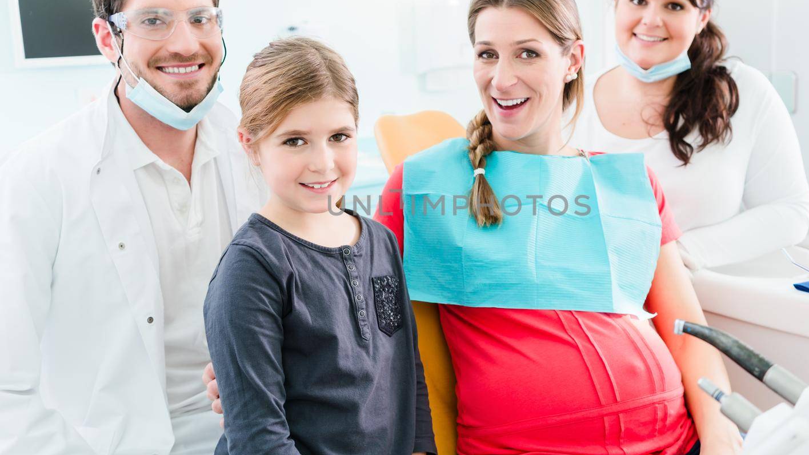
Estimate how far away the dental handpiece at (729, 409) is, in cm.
71.8
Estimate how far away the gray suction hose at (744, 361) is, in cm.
79.7
